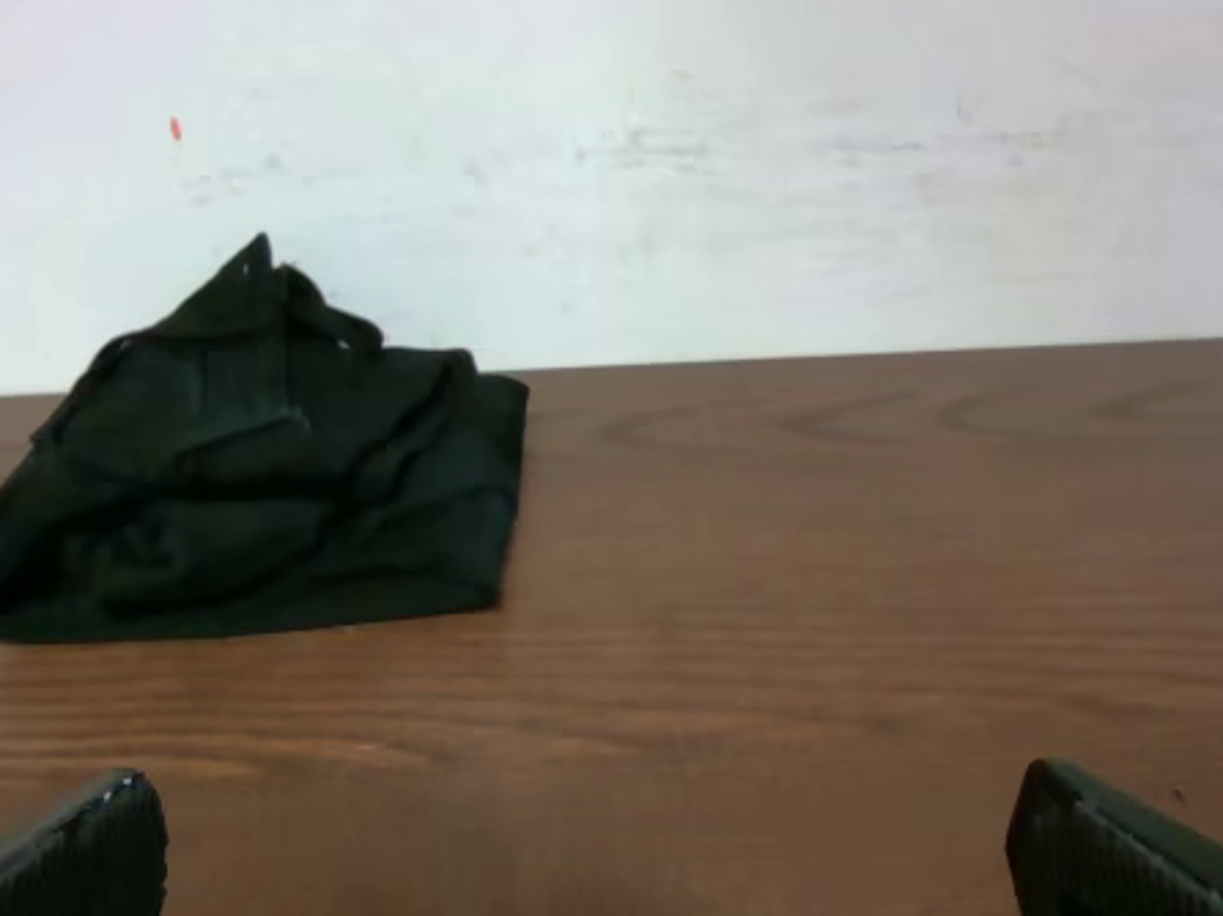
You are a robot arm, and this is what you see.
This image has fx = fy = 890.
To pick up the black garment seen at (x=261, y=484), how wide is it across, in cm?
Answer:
24.0 centimeters
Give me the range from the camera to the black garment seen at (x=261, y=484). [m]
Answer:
0.376 meters
